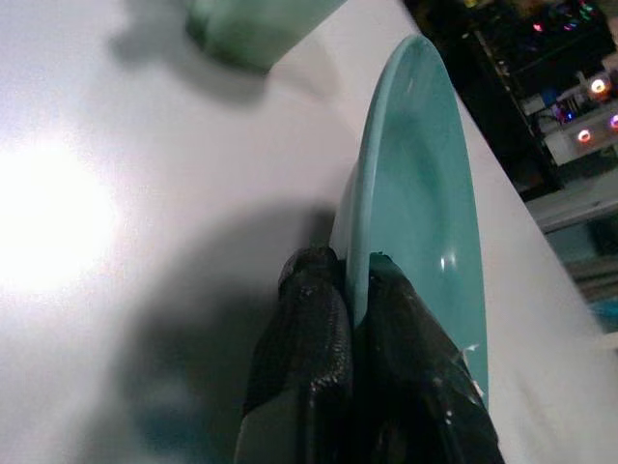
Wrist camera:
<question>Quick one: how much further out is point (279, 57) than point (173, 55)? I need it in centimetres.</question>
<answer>The distance from the camera to point (279, 57) minus the distance to point (173, 55) comes out to 4.7 cm.</answer>
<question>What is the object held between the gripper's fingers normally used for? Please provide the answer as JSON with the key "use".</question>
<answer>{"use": "holding or serving food"}</answer>
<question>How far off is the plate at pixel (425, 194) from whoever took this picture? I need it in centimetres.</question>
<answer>The plate at pixel (425, 194) has a depth from the camera of 21.6 cm.</answer>
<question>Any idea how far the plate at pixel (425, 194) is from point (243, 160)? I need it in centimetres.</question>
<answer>In the real scene, the plate at pixel (425, 194) and point (243, 160) are separated by 10.0 cm, point to point.</answer>
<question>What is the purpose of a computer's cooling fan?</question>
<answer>A cooling fan moves air through the computer to carry heat away from its components.</answer>
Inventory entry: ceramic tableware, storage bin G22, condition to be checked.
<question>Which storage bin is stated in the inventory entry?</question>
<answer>The stated storage bin is G22.</answer>
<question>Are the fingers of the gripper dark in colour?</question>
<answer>Yes, they are.</answer>
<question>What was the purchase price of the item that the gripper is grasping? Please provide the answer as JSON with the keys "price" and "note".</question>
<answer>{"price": null, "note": "The price cannot be determined from the photo."}</answer>
